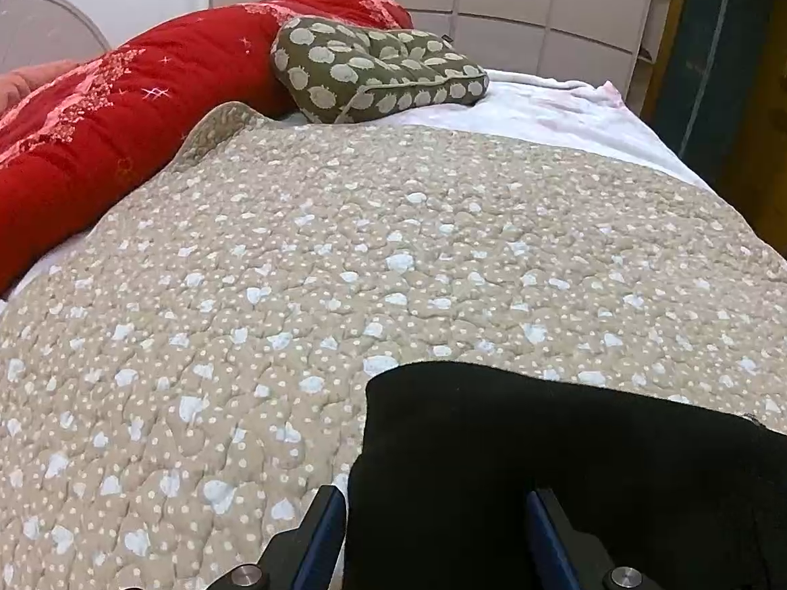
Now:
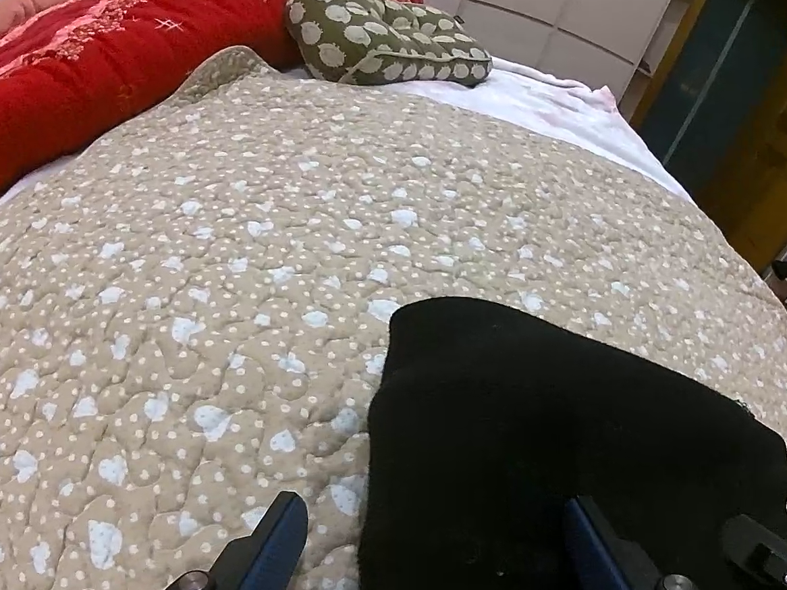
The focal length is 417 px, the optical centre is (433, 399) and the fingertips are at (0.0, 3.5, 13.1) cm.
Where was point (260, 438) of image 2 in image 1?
[263, 508]
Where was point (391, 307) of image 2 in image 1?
[385, 363]
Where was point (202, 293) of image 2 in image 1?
[206, 369]
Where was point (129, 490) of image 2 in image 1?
[152, 560]
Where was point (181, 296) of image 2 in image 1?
[188, 374]
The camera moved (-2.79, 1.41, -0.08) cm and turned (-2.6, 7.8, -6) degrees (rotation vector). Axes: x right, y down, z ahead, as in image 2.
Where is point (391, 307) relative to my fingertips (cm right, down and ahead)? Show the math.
Match in image 1: (385, 363)
Lens distortion: small
With the camera's turn undone = (385, 363) rotated by (2.6, -7.8, 6) degrees = (331, 335)
Disparity in x = 331 - 391 = -60 px
Pixels from centre = 331 - 433 = -102 px
Depth = (focal length * move right - pixels from centre * move ahead) / disparity = (417 * (-2.79) - (-102) * (-0.08)) / (-60) = (-1163.43 - 8.16) / (-60) = -1171.59 / (-60) = 19.5 cm
Right of the camera = (x - centre x) * depth / focal length = (391 - 433) * 19.5 / 417 = -2.0 cm
Down from the camera = (y - centre y) * depth / focal length = (307 - 399) * 19.5 / 417 = -4.3 cm
From the fingertips = (right, down, depth) - fingertips = (-2.0, -4.3, 19.5) - (0.0, 3.5, 13.1) = (-2.0, -7.8, 6.4) cm
Would closing now pinch that exact spot? no
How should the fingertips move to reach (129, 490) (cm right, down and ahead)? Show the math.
Match in image 1: (152, 560)
Lens distortion: too large to triangulate
Estimated depth ≈ 11.8 cm
Right of the camera ≈ -10.9 cm
Down from the camera ≈ 3.3 cm
From the fingertips = (right, down, depth) - fingertips = (-10.9, 3.3, 11.8) - (0.0, 3.5, 13.1) = (-10.9, -0.2, -1.3) cm
Would closing now pinch that exact spot? no
